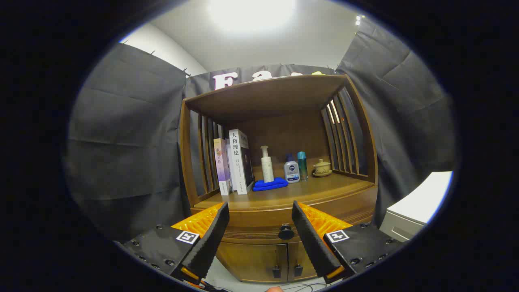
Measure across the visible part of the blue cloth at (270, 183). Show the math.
Physical size ≈ 12.9 cm
Edges: (253, 186), (286, 181)
Size in pixels = √((286 - 253)² + (186 - 181)²) = 33 px
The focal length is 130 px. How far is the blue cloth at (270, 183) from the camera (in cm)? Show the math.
Depth = focal length · physical size / size in pixels = 130 · 12.9 / 33 = 50.8 cm
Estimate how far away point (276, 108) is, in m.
0.562
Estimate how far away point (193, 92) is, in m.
1.042
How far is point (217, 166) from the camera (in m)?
0.459
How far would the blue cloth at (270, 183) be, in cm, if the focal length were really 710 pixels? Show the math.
Depth = focal length · physical size / size in pixels = 710 · 12.9 / 33 = 277.5 cm
